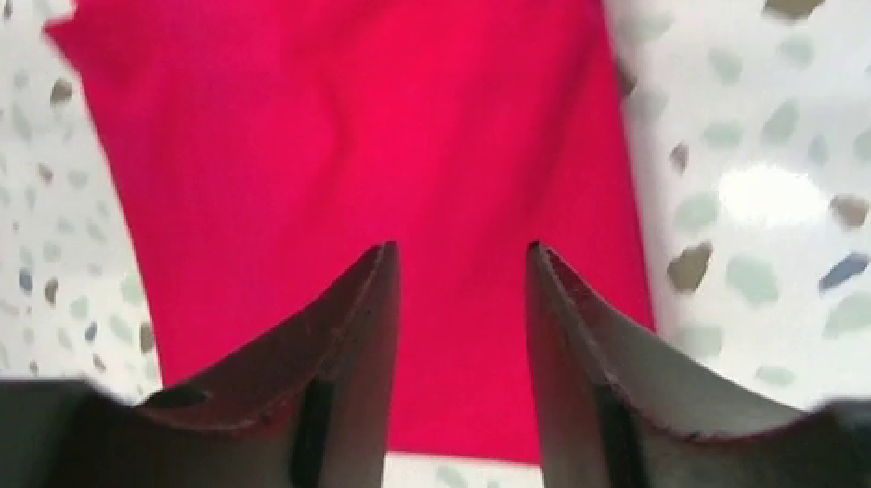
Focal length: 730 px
hmm, the red fabric at [333, 39]... left of my hand or right? left
Please estimate how far the red fabric at [333, 39] lies ahead of the gripper tips along its pointing axis. In mm, please. Leave out the unit. 126
